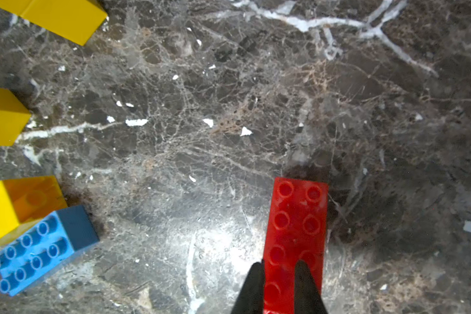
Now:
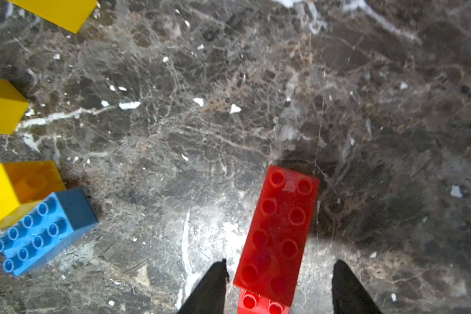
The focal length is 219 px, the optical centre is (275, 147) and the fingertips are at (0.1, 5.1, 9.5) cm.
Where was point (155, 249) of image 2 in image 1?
[158, 271]
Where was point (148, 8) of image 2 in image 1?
[159, 25]
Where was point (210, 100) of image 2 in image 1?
[220, 121]
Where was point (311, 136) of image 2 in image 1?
[324, 164]
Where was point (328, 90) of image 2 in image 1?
[341, 118]
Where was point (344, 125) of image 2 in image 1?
[357, 154]
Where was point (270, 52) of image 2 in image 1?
[284, 76]
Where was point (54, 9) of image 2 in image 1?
[61, 23]
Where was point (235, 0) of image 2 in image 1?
[250, 22]
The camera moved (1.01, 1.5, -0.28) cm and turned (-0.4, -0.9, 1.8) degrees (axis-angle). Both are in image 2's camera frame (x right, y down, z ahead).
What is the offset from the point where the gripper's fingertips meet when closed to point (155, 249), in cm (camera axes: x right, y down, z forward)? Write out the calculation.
In image 1: (158, 271)
Lens distortion: small
With the camera's turn undone = (158, 271) rotated by (0.4, 0.9, -1.8) degrees = (167, 272)
Shift in y = 272 − 249 = 23 px
Pixels from centre = 272 − 147 = 125 px
Depth = (focal length × move down − pixels from centre × move ahead) ÷ shift = (219 × 1.5 − 125 × (-0.28)) ÷ 23 = (328.5 − (-35)) ÷ 23 = 363.5 ÷ 23 = 15.8 cm
Right of the camera ≈ -8.7 cm
Down from the camera ≈ 6.9 cm
From the fingertips = (right, down, depth) − fingertips = (-8.7, 6.9, 15.8) − (0.1, 5.1, 9.5) = (-8.8, 1.8, 6.3) cm
Would closing now pinch that exact spot? no
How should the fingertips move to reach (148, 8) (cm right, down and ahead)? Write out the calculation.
In image 1: (159, 25)
Lens distortion: small, but non-square pixels can throw off triangulation
Depth by eye ≈ 16.8 cm
Right of the camera ≈ -9.8 cm
Down from the camera ≈ -9.9 cm
From the fingertips = (right, down, depth) − fingertips = (-9.8, -9.9, 16.8) − (0.1, 5.1, 9.5) = (-9.9, -15.0, 7.3) cm
Would closing now pinch that exact spot? no
